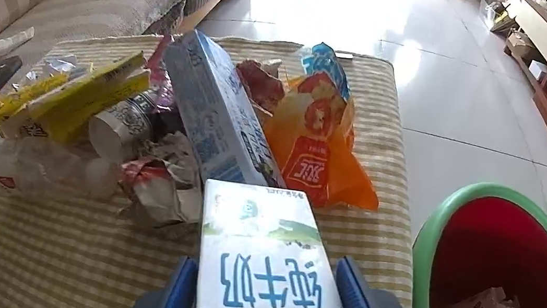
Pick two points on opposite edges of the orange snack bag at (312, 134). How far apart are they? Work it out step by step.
True span: about 10.1 cm
Edge pixels: (298, 79), (331, 204)
Span in the image = sqrt((331 - 298)^2 + (204 - 79)^2) = 129 px
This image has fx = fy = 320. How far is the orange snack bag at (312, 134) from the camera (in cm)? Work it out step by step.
Depth = focal length * true span / span in the image = 320 * 10.1 / 129 = 25.1 cm
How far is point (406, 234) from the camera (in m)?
0.234
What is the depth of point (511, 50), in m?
1.278
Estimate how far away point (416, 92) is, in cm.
107.5
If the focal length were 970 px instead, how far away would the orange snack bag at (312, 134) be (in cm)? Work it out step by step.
Depth = focal length * true span / span in the image = 970 * 10.1 / 129 = 75.9 cm
